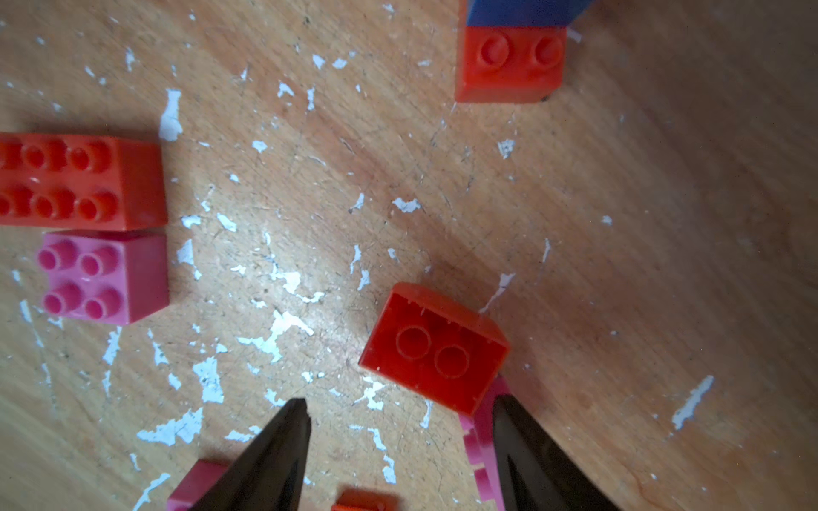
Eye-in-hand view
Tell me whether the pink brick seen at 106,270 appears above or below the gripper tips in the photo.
above
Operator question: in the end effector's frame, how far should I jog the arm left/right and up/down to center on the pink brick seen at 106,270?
left by 110 mm, up by 33 mm
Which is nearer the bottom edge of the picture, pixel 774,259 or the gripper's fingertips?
the gripper's fingertips
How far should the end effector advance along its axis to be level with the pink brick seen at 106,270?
28 mm
